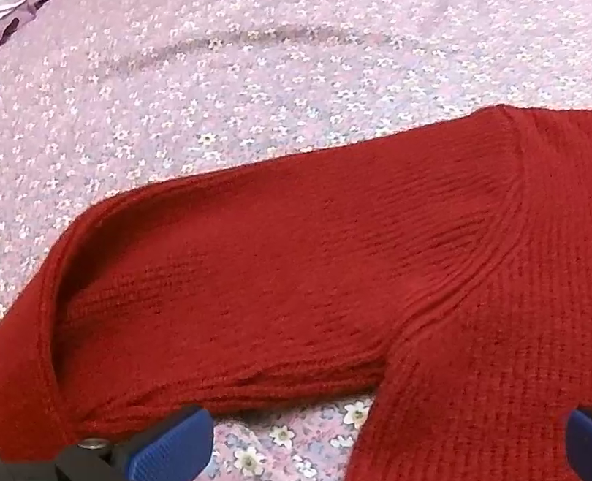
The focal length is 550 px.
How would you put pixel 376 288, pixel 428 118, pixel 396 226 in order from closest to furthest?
pixel 376 288
pixel 396 226
pixel 428 118

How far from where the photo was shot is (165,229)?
10.18 inches

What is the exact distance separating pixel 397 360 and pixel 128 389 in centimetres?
10.6

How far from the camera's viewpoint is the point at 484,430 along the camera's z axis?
0.175 m

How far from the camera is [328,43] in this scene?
0.415m

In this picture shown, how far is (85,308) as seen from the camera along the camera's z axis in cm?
22.5

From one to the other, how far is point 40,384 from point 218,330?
7.5 cm

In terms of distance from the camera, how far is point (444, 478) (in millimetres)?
164

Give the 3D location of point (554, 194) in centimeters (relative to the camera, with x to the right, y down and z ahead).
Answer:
(12.5, -2.4, 24.5)

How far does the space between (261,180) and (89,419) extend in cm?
14.1

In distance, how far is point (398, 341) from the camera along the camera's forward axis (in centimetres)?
19.6

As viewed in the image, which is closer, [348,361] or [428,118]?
[348,361]

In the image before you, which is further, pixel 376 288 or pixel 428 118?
pixel 428 118

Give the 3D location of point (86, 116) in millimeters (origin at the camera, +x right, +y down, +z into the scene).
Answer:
(-164, -96, 394)

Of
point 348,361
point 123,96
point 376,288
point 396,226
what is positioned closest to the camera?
point 348,361

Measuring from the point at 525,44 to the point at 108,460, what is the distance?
0.411 meters

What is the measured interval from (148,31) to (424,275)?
0.406m

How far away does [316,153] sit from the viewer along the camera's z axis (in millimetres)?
286

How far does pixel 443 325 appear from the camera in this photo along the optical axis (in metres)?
0.199

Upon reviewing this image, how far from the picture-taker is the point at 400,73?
36.6cm

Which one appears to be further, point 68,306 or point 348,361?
point 68,306

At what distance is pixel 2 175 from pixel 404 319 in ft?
1.018

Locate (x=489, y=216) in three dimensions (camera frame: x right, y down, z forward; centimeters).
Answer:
(8.8, -1.2, 24.1)
